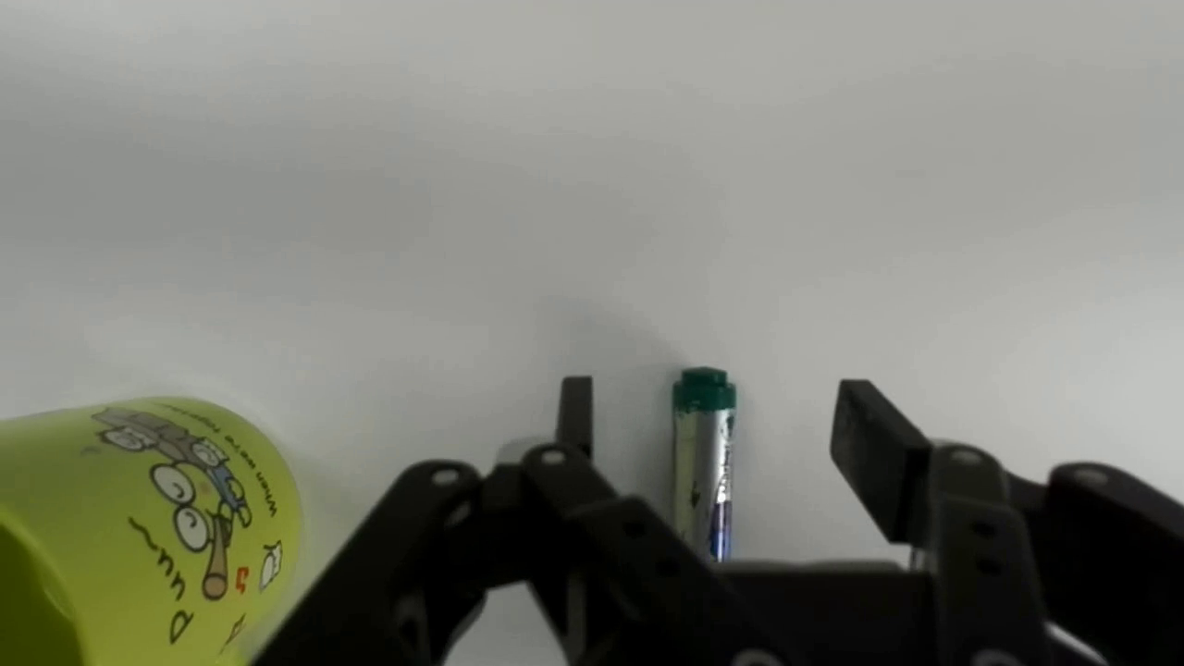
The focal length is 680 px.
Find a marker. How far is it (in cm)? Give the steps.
Location: (703, 462)
Edge pixels: (673, 464), (732, 464)
Apparent span = 732 - 673 = 59 px
Physical span ≈ 1.8 cm
Distance = focal length · physical span / apparent span = 680 · 1.8 / 59 = 20.7 cm
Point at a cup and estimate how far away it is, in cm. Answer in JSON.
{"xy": [166, 519], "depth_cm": 15.3}
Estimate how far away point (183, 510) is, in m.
0.160
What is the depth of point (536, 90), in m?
0.215
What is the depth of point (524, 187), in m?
0.217
